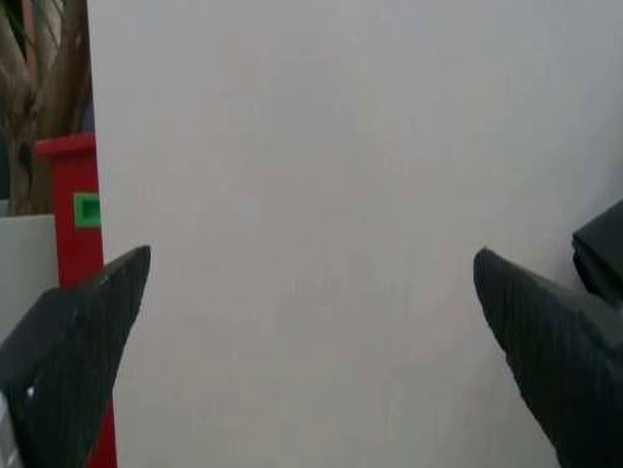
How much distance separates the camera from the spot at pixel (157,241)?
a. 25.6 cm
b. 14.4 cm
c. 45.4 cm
c
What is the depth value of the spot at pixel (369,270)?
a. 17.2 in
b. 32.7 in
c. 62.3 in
a
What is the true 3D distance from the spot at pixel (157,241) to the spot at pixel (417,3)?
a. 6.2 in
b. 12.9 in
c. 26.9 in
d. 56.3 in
b
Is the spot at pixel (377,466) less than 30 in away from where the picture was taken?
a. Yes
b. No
a
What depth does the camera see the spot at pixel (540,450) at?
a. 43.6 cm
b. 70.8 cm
a
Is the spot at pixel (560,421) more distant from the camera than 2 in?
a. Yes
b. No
a
